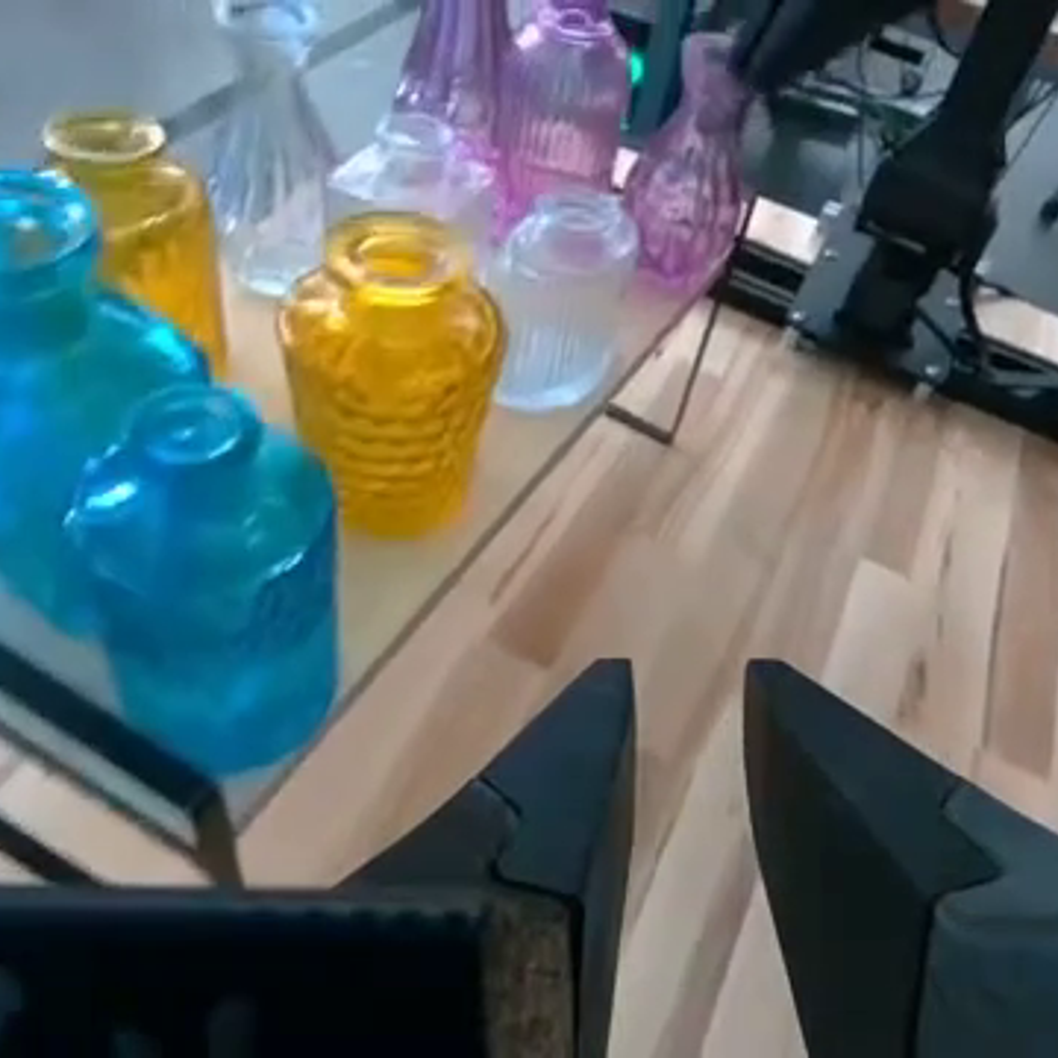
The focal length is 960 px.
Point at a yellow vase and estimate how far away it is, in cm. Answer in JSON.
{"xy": [389, 321], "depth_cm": 29.0}
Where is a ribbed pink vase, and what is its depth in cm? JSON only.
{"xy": [683, 192], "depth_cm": 44.6}
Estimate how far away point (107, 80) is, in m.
2.40
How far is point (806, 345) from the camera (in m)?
0.74
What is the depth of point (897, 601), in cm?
57.6
